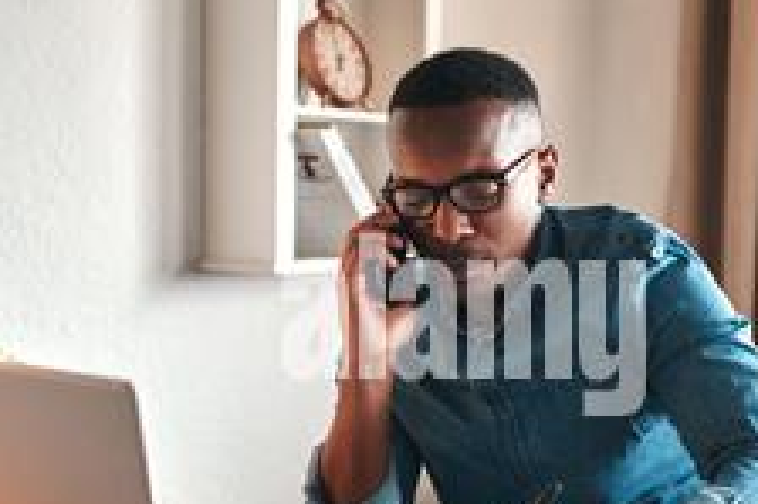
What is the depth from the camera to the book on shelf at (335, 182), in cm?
251.6
